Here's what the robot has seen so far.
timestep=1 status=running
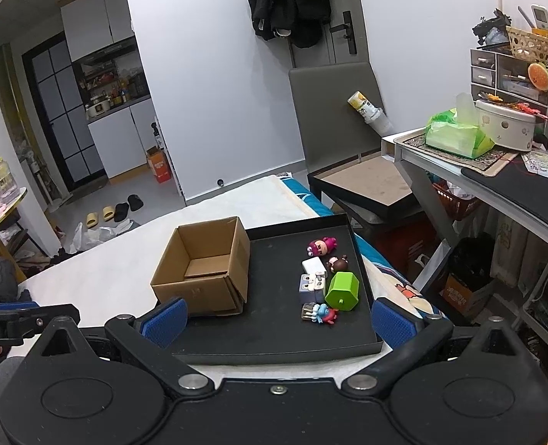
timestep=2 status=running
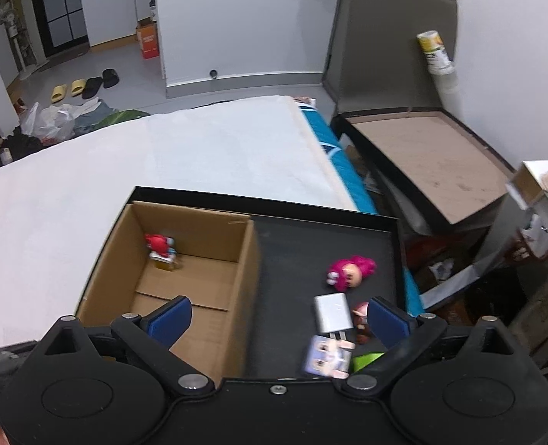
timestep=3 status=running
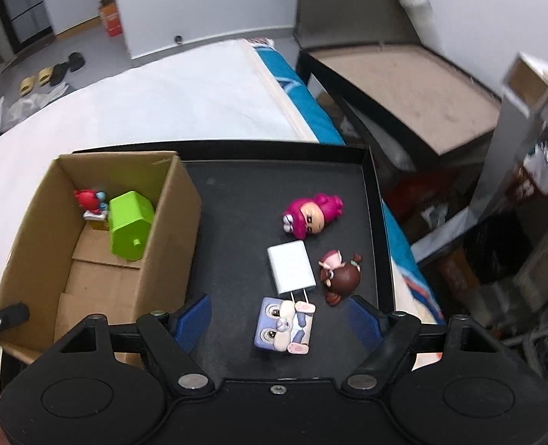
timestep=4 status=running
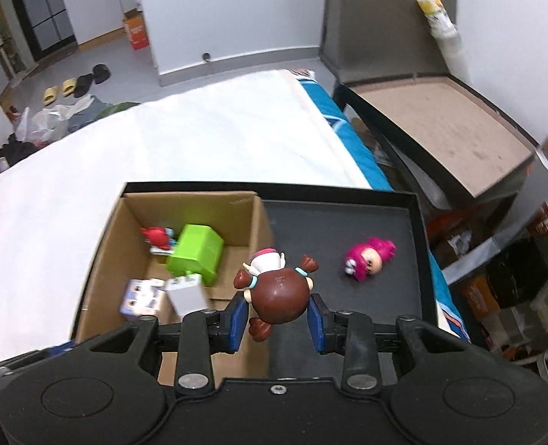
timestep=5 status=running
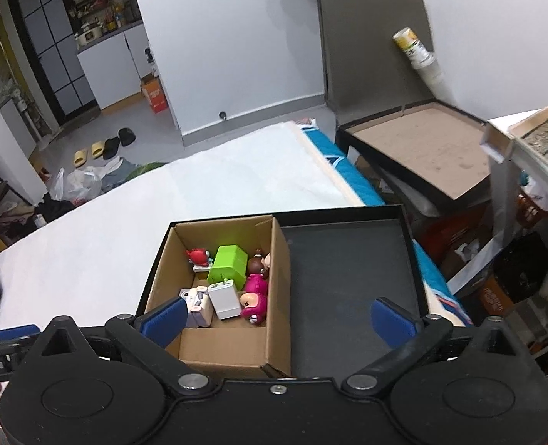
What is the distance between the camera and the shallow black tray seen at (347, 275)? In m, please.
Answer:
0.410
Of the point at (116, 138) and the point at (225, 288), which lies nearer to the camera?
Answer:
point at (225, 288)
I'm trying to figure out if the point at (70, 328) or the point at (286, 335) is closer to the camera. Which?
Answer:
point at (70, 328)
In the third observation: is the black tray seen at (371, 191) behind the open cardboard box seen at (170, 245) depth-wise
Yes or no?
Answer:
yes
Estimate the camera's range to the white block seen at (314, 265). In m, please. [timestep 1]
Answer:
0.560
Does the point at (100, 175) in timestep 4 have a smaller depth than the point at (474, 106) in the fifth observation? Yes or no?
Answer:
yes
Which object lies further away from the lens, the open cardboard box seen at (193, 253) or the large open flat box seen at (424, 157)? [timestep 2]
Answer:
large open flat box
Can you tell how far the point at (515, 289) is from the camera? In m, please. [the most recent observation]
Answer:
0.525
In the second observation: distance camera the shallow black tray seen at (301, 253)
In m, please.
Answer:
0.397
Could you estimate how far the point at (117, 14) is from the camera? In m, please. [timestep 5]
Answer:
1.926
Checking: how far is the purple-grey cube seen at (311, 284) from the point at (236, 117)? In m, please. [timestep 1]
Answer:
1.510
